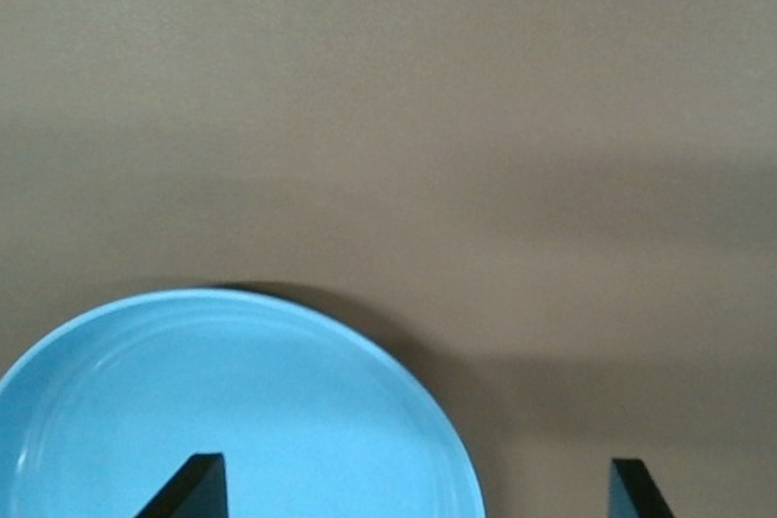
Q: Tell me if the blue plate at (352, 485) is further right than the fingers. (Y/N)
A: N.
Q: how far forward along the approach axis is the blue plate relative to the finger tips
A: Close to 90 mm.
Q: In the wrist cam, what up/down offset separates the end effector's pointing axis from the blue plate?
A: Target offset 50 mm down.
